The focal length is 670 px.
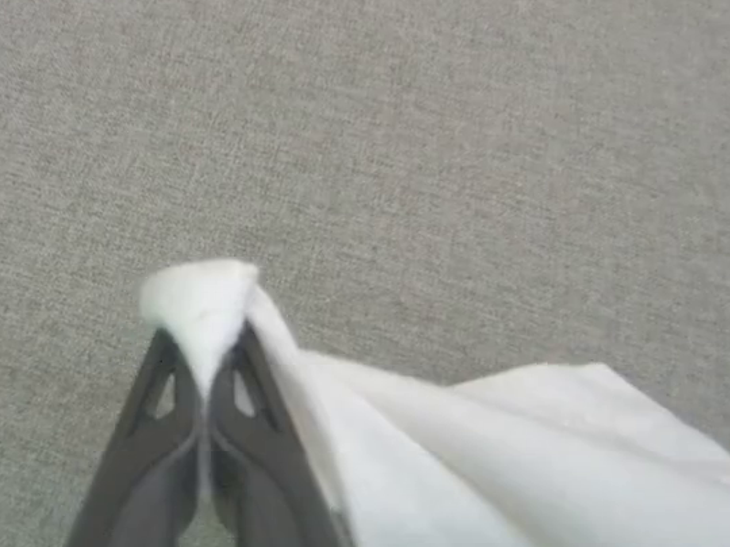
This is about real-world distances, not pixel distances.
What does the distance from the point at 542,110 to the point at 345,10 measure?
0.06 m

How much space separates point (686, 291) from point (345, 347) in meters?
0.09

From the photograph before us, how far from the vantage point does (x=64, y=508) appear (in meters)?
0.13

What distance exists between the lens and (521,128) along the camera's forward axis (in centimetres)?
20.1

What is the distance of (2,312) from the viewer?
0.14 m

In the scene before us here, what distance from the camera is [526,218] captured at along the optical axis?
0.613ft

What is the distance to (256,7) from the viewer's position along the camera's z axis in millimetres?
199

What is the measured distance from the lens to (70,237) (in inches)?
5.90

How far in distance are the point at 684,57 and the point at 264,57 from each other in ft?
0.43

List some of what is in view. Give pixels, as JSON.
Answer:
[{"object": "white sleeve", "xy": [531, 500]}]

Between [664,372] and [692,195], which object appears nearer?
[664,372]

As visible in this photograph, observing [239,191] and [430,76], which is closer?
[239,191]

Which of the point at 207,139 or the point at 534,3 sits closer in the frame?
the point at 207,139

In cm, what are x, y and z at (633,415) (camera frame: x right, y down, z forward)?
(5.7, 3.2, 16.6)

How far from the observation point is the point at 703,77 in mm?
232

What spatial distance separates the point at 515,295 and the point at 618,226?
0.04 metres

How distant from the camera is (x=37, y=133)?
159 millimetres

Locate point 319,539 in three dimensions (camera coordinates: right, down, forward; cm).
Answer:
(-0.4, 2.7, 6.8)
